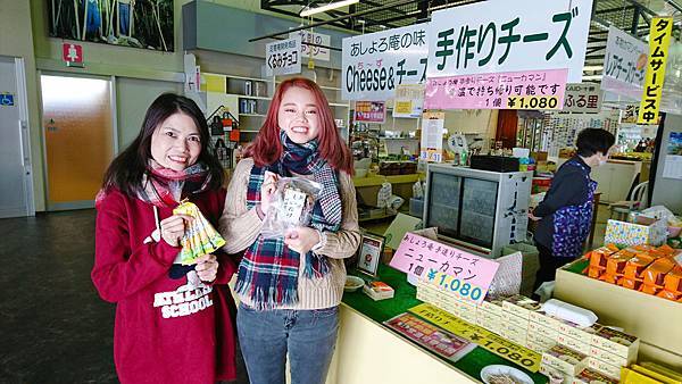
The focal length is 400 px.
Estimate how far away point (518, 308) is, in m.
1.464
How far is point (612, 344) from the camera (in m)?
1.212
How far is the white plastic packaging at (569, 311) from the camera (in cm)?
133.4
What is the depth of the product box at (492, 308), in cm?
152.9
